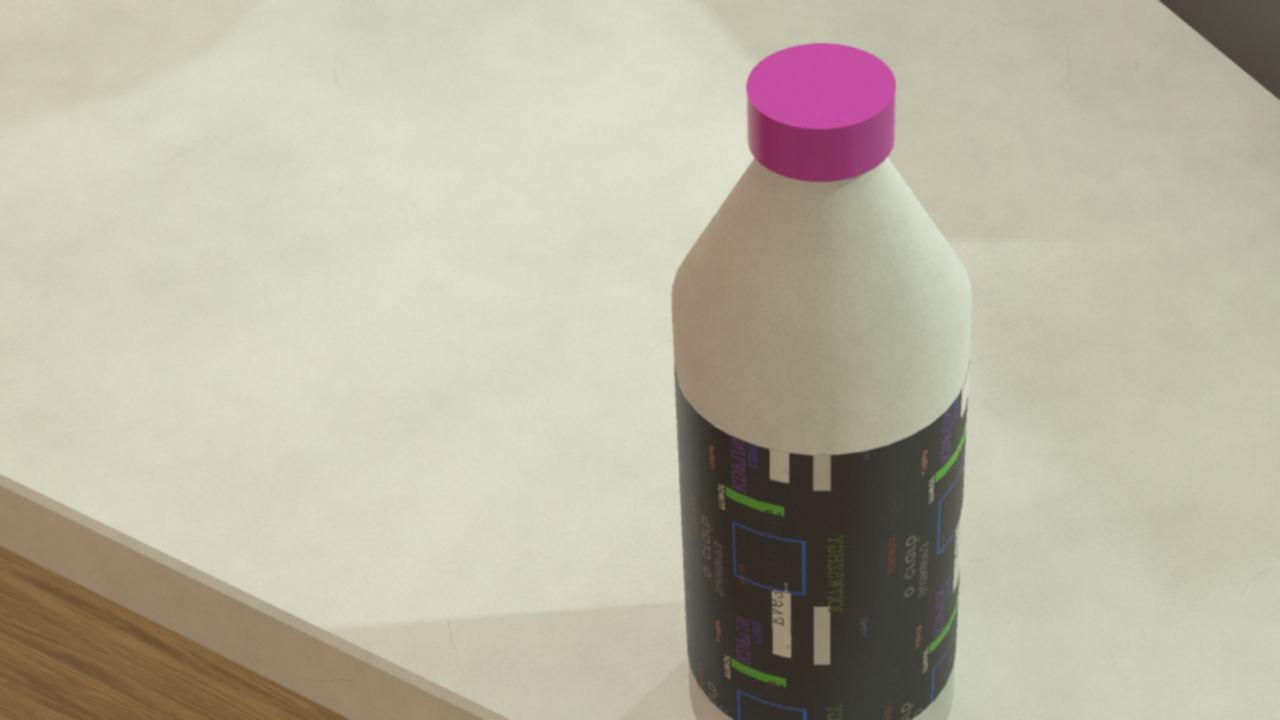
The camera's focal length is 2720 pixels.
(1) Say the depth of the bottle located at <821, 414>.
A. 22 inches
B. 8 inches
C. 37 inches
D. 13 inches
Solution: A
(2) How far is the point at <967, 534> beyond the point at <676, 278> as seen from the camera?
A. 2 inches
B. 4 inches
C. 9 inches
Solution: B
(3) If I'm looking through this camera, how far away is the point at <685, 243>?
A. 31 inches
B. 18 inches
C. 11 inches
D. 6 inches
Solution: A
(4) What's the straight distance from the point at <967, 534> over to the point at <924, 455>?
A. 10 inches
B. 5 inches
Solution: B
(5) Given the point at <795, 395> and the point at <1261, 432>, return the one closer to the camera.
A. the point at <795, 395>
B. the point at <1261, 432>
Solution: A
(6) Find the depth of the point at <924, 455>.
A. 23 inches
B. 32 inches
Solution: A
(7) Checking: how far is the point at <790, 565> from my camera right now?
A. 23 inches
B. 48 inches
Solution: A
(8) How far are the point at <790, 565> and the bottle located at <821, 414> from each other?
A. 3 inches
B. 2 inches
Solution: B
